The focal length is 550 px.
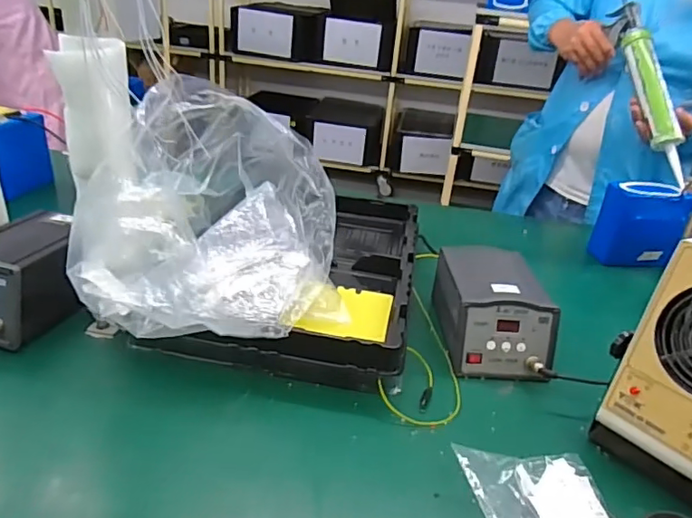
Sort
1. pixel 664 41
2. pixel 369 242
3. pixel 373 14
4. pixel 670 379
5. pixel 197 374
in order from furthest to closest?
1. pixel 373 14
2. pixel 664 41
3. pixel 369 242
4. pixel 197 374
5. pixel 670 379

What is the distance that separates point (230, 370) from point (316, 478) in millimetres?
199

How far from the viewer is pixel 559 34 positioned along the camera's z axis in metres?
1.14

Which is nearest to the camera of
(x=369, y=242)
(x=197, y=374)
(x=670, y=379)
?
(x=670, y=379)

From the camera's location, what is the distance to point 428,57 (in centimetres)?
255.6

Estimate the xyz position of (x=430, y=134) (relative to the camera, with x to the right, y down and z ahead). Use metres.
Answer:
(0.418, -0.615, 2.713)

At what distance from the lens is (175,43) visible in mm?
2633

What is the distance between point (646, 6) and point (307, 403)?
3.323 feet

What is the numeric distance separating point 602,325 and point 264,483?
1.957ft

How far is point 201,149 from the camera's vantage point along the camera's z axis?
2.203 ft

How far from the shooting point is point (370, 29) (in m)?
2.54

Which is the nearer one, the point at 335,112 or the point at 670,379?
the point at 670,379

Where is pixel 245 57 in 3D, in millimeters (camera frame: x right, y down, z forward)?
(-497, -993, 2708)

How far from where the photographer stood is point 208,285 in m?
0.64

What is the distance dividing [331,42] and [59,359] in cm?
225.0

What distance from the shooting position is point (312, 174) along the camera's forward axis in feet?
2.27

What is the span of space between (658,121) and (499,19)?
90.3 centimetres

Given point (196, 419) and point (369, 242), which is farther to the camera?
point (369, 242)

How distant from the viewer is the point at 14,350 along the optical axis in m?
0.66

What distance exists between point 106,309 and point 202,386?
0.588 feet

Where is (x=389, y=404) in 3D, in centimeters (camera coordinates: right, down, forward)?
(5.0, 16.7, 63.1)

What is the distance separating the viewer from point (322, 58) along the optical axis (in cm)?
264.5
